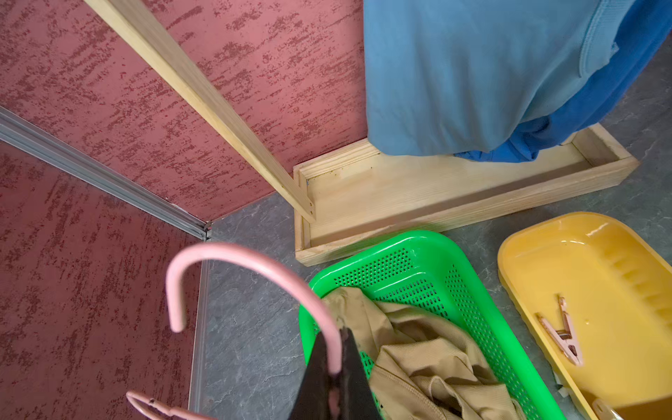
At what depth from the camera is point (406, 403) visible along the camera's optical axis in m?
0.276

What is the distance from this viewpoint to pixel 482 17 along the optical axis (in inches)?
10.04

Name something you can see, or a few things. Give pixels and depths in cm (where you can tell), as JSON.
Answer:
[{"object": "pink wire hanger", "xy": [233, 254]}, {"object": "pink clothespin", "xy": [566, 334], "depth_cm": 32.3}]

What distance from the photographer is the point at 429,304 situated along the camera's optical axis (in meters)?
0.402

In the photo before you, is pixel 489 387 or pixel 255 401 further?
pixel 255 401

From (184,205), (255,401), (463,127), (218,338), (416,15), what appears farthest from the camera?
(184,205)

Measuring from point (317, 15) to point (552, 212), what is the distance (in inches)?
19.75

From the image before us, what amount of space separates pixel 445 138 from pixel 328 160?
0.265 metres

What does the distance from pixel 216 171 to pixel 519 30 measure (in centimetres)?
60.7

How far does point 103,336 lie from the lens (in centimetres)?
43.1

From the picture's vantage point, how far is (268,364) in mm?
458

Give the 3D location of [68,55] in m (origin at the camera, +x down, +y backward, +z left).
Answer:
(-0.217, -0.357, 0.402)

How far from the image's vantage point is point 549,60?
240 mm

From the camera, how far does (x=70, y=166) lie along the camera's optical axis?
0.463 m

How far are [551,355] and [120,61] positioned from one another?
28.30 inches

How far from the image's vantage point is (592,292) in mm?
338

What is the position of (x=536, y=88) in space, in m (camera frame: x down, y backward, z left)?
(-0.129, -0.269, -0.232)

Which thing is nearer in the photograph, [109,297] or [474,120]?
[474,120]
